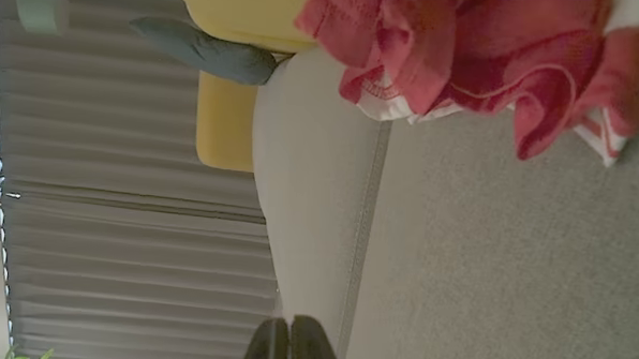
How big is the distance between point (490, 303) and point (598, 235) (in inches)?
2.47

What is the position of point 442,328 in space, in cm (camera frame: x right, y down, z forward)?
(6.2, 7.5, 26.2)

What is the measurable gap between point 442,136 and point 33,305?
4341 millimetres

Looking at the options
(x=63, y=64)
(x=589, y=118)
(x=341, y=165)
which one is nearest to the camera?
(x=589, y=118)

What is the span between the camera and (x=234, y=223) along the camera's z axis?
12.902ft

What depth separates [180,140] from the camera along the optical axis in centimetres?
383.5

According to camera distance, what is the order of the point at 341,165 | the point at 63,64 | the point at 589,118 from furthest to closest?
1. the point at 63,64
2. the point at 341,165
3. the point at 589,118

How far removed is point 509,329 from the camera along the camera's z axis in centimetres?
20.9

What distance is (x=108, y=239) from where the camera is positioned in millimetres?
3866

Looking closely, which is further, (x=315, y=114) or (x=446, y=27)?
(x=315, y=114)

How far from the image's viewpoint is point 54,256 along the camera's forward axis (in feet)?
12.566

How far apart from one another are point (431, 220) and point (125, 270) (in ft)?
13.099

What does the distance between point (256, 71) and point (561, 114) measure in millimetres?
1850

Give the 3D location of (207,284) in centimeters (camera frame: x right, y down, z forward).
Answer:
(-87.7, 81.1, 403.0)

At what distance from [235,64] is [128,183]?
2.245 meters

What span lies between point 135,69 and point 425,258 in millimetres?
3747

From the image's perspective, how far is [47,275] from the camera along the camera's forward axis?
3.840 metres

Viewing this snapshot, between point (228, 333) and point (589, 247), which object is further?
point (228, 333)

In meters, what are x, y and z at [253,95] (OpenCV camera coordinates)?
(-0.347, -0.424, 2.885)

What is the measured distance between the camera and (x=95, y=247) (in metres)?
3.859

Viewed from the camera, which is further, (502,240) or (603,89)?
(502,240)

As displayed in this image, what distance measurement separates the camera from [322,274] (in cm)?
72.6

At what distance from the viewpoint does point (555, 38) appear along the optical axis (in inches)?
7.14
